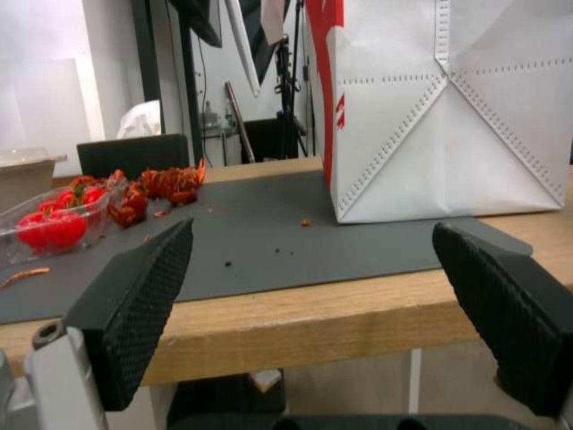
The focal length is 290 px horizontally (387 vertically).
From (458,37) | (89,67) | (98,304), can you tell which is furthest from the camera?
(89,67)

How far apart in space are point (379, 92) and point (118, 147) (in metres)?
0.639

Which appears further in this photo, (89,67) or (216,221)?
(89,67)

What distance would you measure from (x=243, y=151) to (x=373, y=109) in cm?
262.6

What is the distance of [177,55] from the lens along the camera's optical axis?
1136 mm

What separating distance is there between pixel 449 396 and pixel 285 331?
1.314 m

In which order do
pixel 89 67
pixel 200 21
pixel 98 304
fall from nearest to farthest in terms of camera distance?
1. pixel 98 304
2. pixel 89 67
3. pixel 200 21

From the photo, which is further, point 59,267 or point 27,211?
point 27,211

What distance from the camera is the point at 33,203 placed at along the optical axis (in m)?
0.350

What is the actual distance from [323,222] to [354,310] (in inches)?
5.31

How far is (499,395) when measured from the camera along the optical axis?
114.8cm

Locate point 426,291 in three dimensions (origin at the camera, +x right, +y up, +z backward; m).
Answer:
(0.081, -0.033, -0.168)

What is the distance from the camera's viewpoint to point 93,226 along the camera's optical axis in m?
0.295

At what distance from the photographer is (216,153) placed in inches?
74.76

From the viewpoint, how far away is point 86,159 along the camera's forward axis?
2.196ft

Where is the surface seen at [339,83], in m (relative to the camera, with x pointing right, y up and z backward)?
(0.046, 0.085, -0.249)

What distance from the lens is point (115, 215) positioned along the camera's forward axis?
1.088 ft

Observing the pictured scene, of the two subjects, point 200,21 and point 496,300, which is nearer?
point 496,300

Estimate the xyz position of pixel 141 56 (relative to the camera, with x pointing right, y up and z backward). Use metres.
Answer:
(-0.433, 0.358, -0.859)

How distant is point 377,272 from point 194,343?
11.8cm

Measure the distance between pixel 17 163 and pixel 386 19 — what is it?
54.3 cm

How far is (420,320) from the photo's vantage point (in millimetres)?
159

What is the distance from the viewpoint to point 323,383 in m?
1.285
